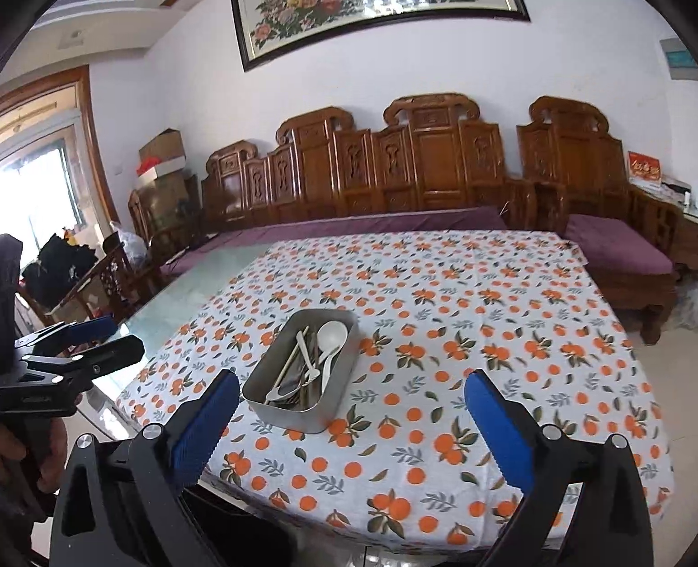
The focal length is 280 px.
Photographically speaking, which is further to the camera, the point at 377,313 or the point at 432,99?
the point at 432,99

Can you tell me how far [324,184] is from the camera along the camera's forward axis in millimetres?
1600

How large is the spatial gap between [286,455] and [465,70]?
1.741m

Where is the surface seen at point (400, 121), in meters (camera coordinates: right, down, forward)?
(0.283, -0.901, 1.344)

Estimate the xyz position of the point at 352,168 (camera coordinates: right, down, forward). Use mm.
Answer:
(18, -661, 1513)

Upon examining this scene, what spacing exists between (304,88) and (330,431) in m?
1.806

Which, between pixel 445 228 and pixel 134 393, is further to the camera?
pixel 445 228

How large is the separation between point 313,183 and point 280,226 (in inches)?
13.44

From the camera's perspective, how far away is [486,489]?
0.212 meters

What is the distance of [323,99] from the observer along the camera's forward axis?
56.25 inches

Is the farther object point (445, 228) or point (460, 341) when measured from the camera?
point (445, 228)

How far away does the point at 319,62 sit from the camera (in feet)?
4.269

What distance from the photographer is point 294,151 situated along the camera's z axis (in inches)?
63.05

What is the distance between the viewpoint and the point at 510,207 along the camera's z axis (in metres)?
1.074

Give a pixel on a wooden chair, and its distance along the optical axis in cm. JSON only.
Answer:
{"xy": [113, 280], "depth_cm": 103.5}

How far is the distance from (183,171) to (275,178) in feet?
3.382

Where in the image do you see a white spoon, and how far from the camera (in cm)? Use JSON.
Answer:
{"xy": [331, 337], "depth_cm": 46.7}

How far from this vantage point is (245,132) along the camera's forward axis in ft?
5.536

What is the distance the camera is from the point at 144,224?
1683 millimetres
